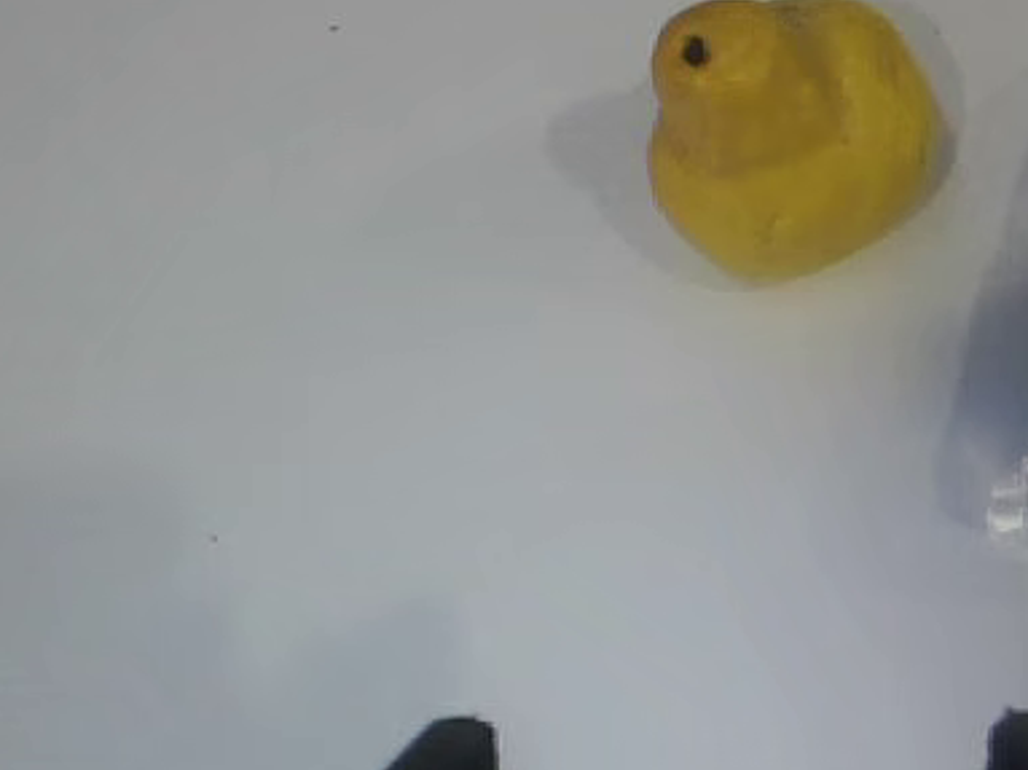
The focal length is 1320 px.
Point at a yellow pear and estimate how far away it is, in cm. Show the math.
Position in the image: (798, 138)
Edge pixels: (653, 138), (943, 138)
Span in pixels = 943 - 653 = 290 px
True span ≈ 7.4 cm
Depth = focal length × true span / span in pixels = 1320 × 7.4 / 290 = 33.7 cm
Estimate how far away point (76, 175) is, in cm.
41.5
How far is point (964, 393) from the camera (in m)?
0.355
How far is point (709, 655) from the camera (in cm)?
34.7
